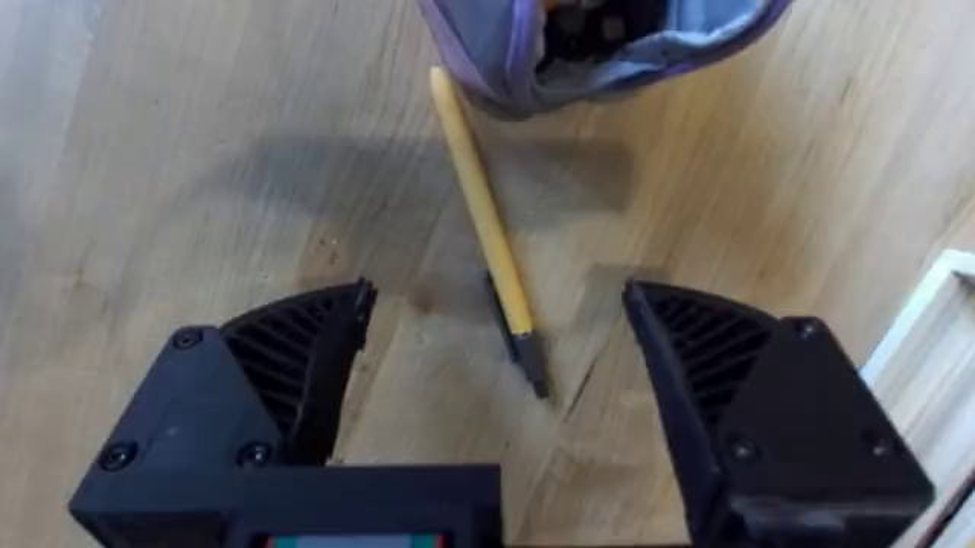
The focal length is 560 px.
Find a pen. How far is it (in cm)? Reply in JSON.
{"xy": [486, 213], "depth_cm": 22.8}
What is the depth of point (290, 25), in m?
0.204
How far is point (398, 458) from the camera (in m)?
0.251
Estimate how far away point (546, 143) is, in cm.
22.8
